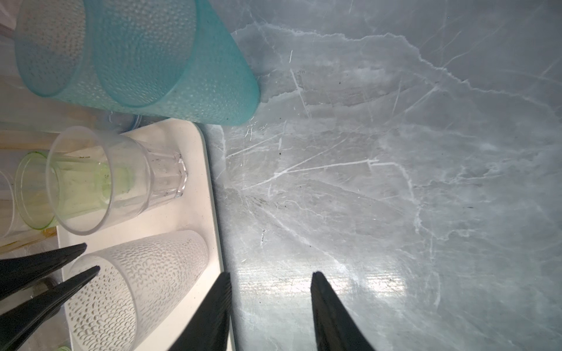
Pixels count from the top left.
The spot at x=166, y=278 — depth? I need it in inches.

That's 6.4 in.

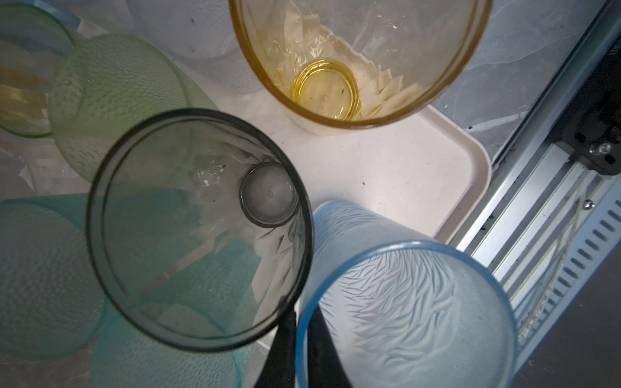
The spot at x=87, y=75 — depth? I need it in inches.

That's 4.4 in.

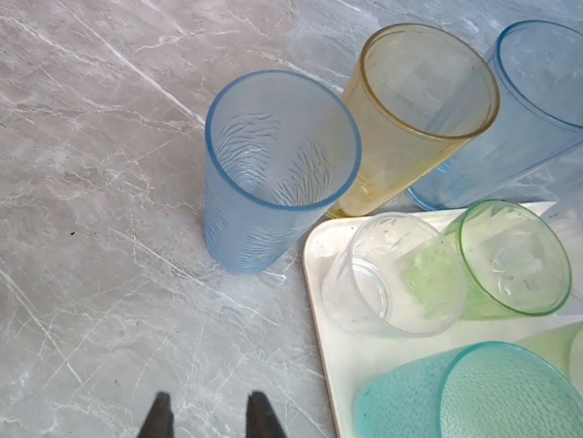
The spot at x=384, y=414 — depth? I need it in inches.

That's 9.7 in.

